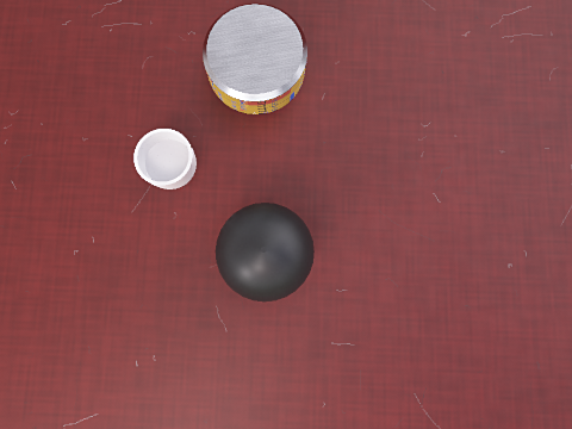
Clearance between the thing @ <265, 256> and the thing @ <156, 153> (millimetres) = 53
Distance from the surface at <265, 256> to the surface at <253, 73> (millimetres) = 150
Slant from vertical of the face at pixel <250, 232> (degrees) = 67
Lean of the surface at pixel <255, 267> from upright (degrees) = 69
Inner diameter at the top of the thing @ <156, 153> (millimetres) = 41
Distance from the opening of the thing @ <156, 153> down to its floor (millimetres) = 17
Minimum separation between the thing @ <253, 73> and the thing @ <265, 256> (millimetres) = 83
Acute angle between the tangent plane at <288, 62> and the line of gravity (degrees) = 90
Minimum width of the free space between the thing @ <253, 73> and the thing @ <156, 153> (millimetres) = 47
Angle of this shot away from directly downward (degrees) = 8
